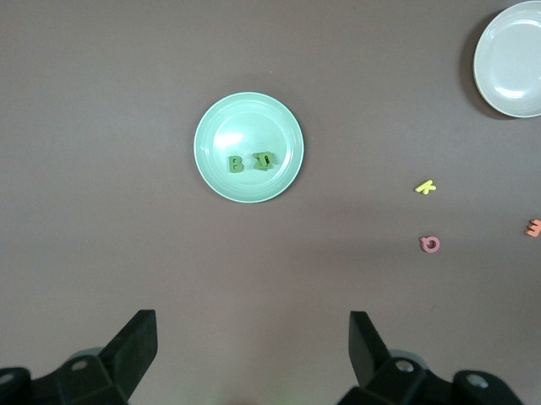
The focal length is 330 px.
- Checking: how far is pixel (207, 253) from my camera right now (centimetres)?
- 64.8 cm.
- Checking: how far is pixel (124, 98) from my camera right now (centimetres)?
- 60.6 cm.
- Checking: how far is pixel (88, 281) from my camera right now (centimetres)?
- 65.2 cm.
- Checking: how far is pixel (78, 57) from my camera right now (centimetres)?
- 59.5 cm.
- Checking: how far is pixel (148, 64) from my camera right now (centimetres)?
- 59.8 cm.
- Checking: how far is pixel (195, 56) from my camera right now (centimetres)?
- 59.7 cm.
